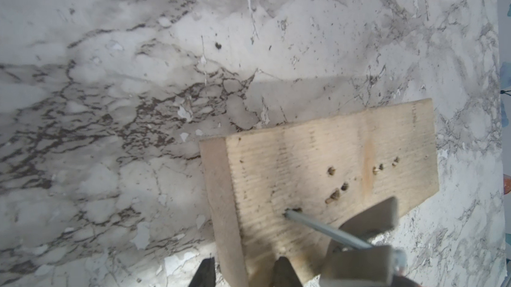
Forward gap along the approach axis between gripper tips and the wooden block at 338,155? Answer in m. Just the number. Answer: 0.037
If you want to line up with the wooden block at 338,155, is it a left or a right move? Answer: right
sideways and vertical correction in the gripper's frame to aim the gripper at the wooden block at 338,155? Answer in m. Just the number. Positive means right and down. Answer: 0.055, -0.035
